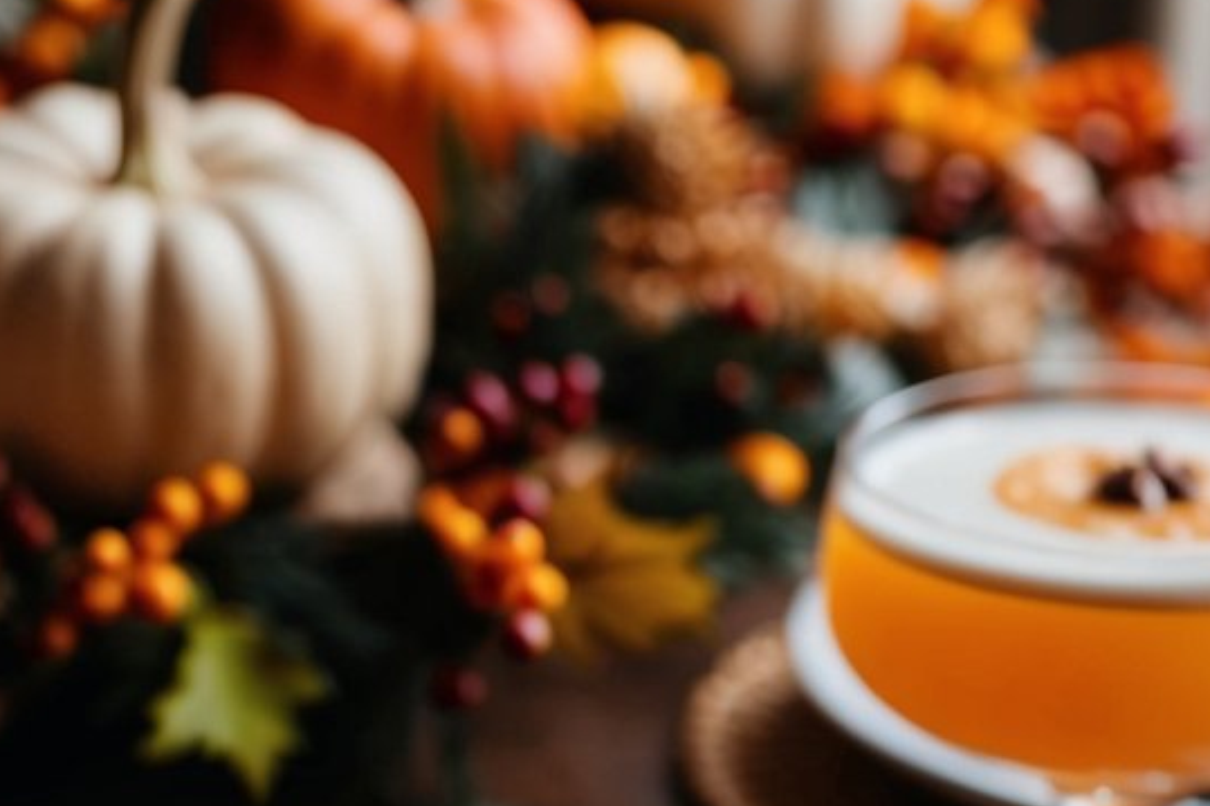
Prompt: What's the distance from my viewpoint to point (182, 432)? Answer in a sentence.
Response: Along the camera's viewing axis, point (182, 432) is 104.6 cm out.

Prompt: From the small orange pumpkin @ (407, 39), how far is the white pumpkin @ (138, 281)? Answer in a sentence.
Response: The small orange pumpkin @ (407, 39) and the white pumpkin @ (138, 281) are 21.3 cm apart.

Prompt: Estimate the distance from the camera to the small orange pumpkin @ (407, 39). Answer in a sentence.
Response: From where the picture was taken, the small orange pumpkin @ (407, 39) is about 122.6 cm away.

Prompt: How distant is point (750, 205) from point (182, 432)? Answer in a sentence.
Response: The distance separating point (182, 432) and point (750, 205) is roughly 20.8 cm.

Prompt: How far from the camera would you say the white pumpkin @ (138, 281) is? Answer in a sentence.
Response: The camera's distance to the white pumpkin @ (138, 281) comes out to 104.0 cm.

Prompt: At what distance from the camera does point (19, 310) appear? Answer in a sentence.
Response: In this image, the depth of point (19, 310) is roughly 104.1 cm.

